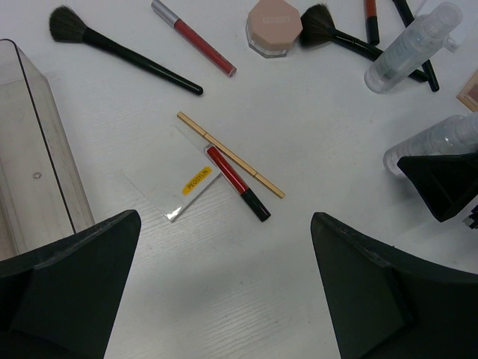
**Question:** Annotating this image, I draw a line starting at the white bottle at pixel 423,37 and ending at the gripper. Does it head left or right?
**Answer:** left

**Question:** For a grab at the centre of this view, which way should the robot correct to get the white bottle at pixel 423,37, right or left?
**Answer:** right

